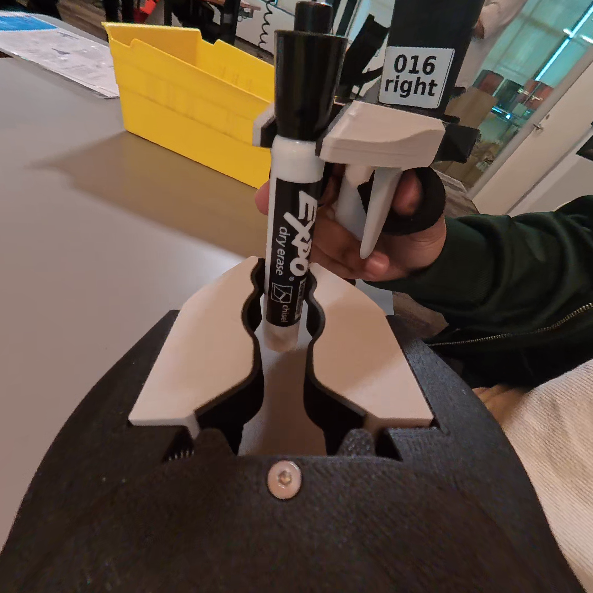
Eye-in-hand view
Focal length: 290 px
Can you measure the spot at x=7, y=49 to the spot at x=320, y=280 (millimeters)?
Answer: Around 593 mm.
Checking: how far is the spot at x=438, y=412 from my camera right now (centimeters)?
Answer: The camera is 6.7 cm from the spot at x=438, y=412.
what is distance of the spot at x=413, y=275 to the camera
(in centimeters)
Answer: About 25.6 cm.
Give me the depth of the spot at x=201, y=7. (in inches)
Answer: That's 113.9 in.
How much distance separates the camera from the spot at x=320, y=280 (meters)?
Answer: It's 0.111 m away.
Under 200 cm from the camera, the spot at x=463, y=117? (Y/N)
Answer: N
